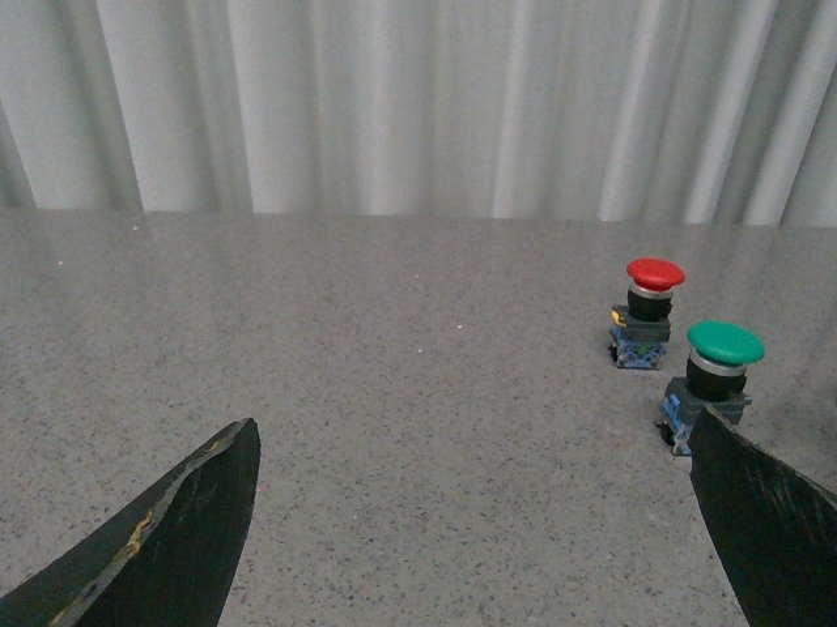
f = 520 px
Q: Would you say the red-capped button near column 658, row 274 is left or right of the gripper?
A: Looks like right.
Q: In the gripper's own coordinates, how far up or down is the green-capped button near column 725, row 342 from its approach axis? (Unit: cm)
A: Shift 8.0 cm down.
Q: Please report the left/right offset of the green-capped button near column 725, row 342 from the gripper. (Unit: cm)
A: I'd say 15.6 cm to the right.
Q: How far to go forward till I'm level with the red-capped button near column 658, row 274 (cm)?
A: It's 24.2 cm.
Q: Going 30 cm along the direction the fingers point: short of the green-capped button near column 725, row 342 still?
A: Nope.
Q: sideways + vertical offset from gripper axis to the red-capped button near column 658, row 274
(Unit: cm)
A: Go 15.4 cm to the right and 7.9 cm down.
